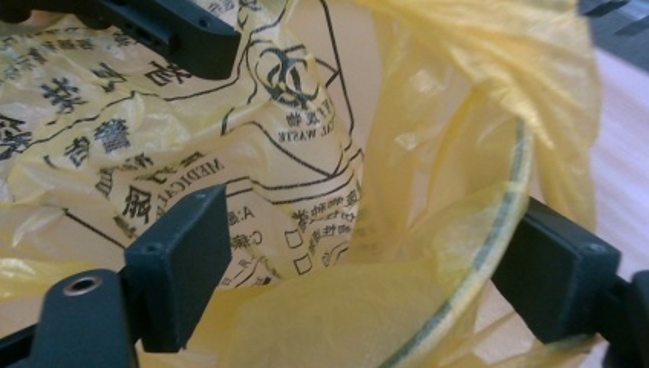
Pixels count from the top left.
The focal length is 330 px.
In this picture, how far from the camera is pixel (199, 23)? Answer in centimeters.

10.7 centimeters

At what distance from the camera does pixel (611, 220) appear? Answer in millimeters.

208 millimeters

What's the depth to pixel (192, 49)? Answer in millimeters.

113 millimeters

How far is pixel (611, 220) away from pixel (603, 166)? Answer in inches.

1.7 inches

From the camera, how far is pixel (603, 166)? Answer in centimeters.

22.8 centimeters

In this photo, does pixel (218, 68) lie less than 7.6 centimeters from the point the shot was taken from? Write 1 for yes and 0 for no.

0

